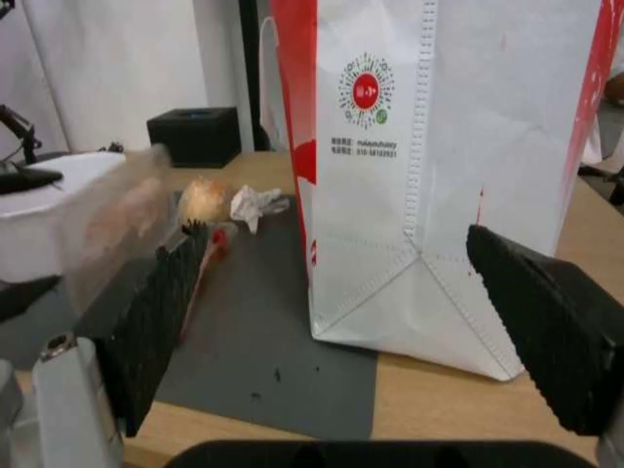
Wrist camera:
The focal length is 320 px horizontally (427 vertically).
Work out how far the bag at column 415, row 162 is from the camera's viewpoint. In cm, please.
Looking through the camera, the bag at column 415, row 162 is about 26.2 cm away.
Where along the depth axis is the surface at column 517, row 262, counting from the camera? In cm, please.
The range from the camera to the surface at column 517, row 262 is 9.6 cm.
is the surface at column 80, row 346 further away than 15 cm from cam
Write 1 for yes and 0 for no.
0
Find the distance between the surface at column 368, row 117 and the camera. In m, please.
Seen from the camera, the surface at column 368, row 117 lies at a depth of 0.266 m.
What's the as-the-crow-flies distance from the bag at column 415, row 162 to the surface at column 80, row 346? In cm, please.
Going straight from the bag at column 415, row 162 to the surface at column 80, row 346 covers 24.4 cm.
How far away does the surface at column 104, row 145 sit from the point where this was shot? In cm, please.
Seen from the camera, the surface at column 104, row 145 lies at a depth of 101.5 cm.
